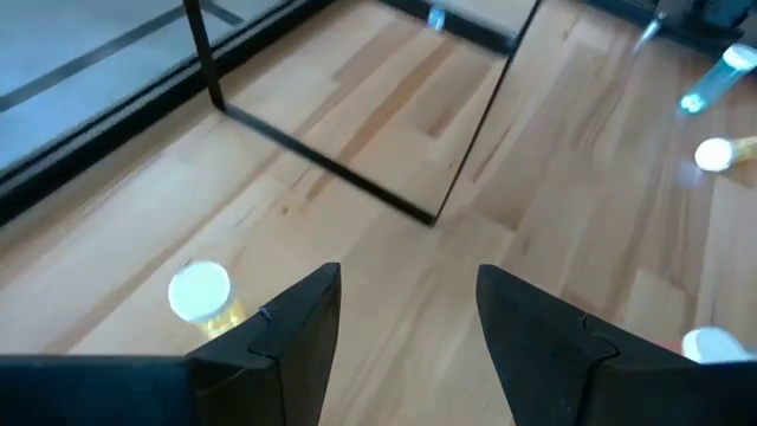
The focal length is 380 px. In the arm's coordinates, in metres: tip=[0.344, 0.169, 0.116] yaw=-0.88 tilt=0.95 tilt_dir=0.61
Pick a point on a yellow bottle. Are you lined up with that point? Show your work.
Yellow bottle: pixel (202, 294)
Spot straight below the gripper: (373, 380)
Gap right in the picture ≈ -0.082 m
Gap up in the picture ≈ 0.021 m
Picture right, in the arm's axes = (cos(yaw), sin(yaw)) = (cos(-0.88), sin(-0.88)) = (0.637, -0.771)
Picture up, in the arm's axes = (-sin(yaw), cos(yaw)) = (0.771, 0.637)
Move = gap right × picture right + gap up × picture up = -0.082 × (0.637, -0.771) + 0.021 × (0.771, 0.637) = (-0.036, 0.077) m
Target = tip + move = (0.344, 0.169) + (-0.036, 0.077) = (0.308, 0.246) m
Length of the move = √((-0.036)² + 0.077²) = 0.085 m
Lined up (within 0.02 m)? 0.085 ≥ 0.02, so no
